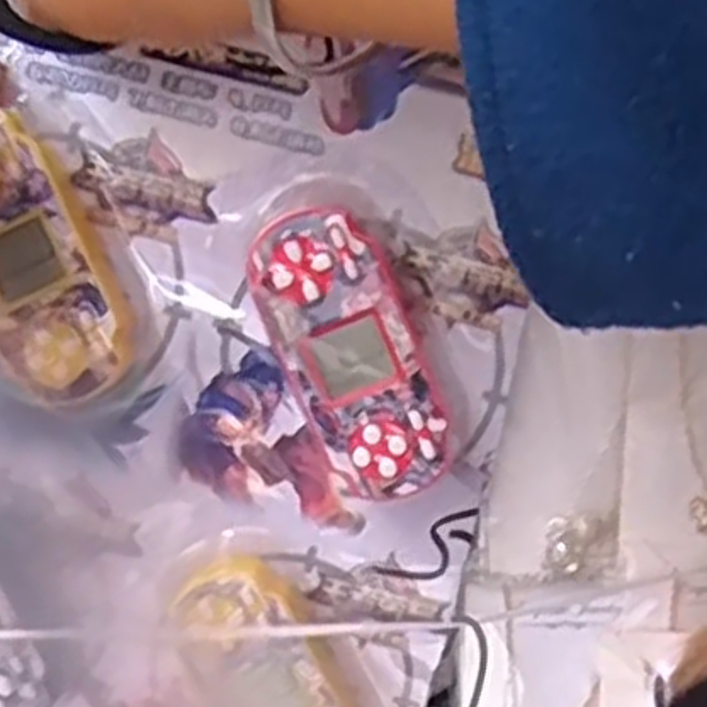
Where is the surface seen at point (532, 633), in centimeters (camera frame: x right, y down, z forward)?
(6.0, 9.3, 36.6)

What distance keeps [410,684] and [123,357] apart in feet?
0.472

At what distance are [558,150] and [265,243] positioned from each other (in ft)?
0.400

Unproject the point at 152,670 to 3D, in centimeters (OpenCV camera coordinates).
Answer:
(-6.8, 10.7, 37.2)

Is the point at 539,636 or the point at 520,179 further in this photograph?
the point at 539,636

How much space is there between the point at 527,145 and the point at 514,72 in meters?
0.014

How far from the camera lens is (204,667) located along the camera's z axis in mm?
347

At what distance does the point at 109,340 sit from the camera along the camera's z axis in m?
0.332

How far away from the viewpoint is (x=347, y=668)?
367mm

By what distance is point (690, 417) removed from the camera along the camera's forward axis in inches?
13.52

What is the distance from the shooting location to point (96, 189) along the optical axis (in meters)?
0.347

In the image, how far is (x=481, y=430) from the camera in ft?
1.138

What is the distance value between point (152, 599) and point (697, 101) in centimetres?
23.8

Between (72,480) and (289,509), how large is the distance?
0.071 m

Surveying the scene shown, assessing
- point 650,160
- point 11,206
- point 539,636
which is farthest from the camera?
point 539,636

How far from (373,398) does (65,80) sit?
13.4 cm

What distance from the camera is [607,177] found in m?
0.218

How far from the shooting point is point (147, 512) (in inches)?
14.20

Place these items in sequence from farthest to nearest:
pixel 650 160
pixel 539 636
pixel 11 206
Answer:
pixel 539 636, pixel 11 206, pixel 650 160

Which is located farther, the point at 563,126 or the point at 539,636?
the point at 539,636

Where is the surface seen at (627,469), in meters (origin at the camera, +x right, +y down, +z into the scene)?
(0.086, 0.037, 0.350)

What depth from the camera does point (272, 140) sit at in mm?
337
